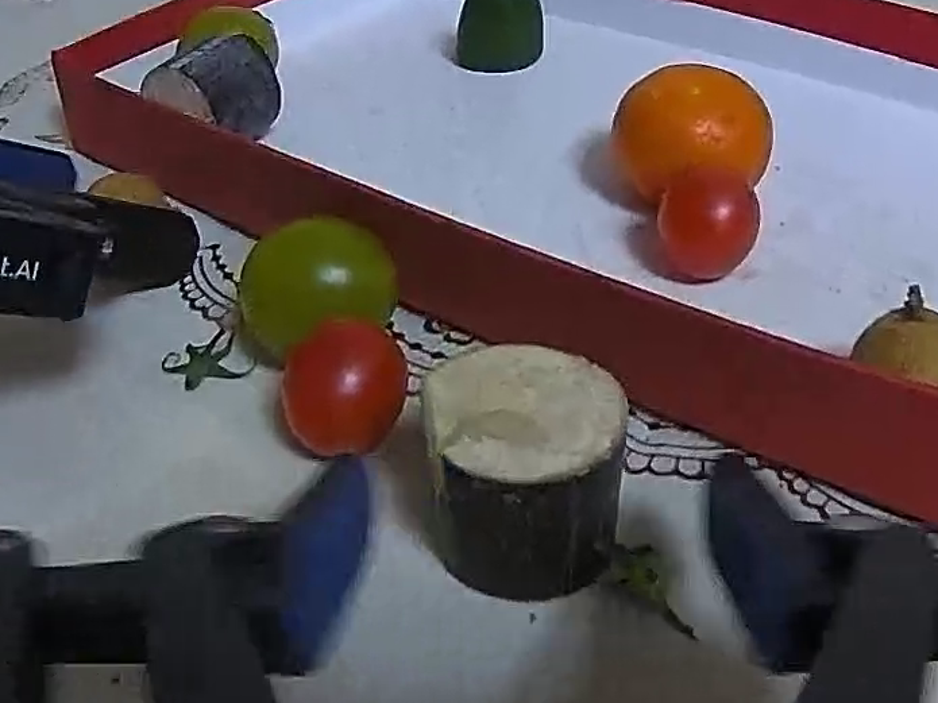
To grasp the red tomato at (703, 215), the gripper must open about 1.0 inches.
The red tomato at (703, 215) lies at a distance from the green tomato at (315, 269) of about 3.7 inches.
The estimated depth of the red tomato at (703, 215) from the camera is 9.5 inches.
